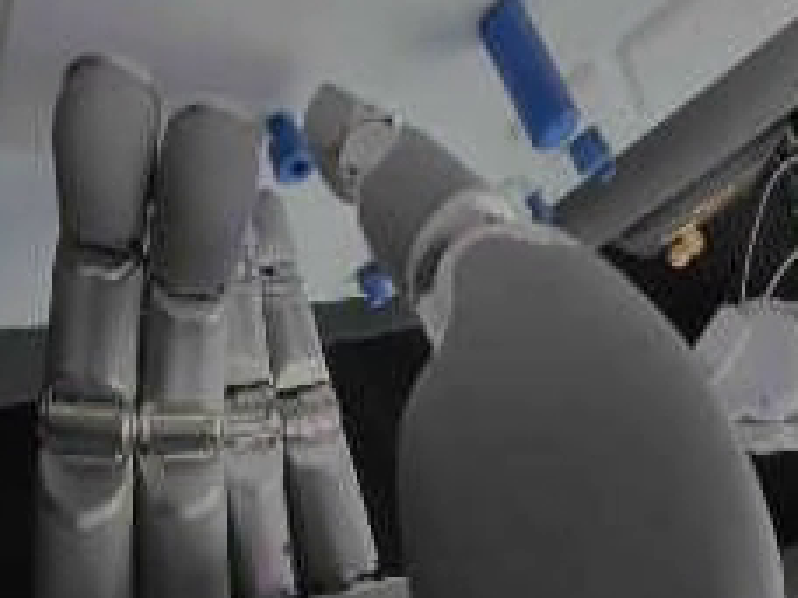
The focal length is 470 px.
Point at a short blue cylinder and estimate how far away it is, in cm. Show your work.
Pixel: (512, 36)
Edge pixels: (498, 5), (561, 142)
Size in pixels = √((561 - 498)² + (142 - 5)²) = 151 px
Physical size ≈ 3.9 cm
Depth = focal length × physical size / size in pixels = 470 × 3.9 / 151 = 12.1 cm
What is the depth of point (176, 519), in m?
0.079
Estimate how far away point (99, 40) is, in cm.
9.0
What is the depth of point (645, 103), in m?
0.266
